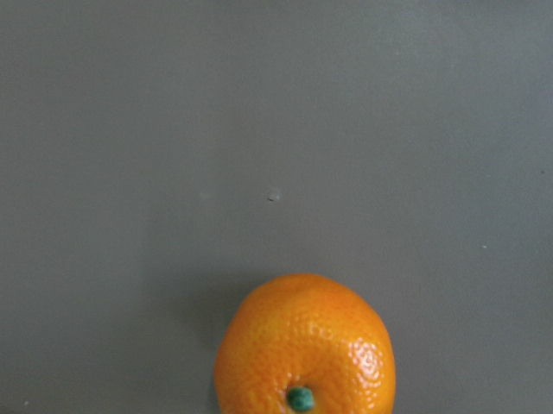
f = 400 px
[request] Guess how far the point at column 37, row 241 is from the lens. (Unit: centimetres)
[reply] 21.0 centimetres
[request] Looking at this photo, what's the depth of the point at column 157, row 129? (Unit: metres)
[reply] 0.206 metres
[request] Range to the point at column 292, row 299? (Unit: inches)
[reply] 5.9 inches
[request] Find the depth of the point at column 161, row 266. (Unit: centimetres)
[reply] 20.4 centimetres
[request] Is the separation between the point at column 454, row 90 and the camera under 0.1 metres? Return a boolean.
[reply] false
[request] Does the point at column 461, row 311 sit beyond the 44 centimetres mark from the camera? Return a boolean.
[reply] false
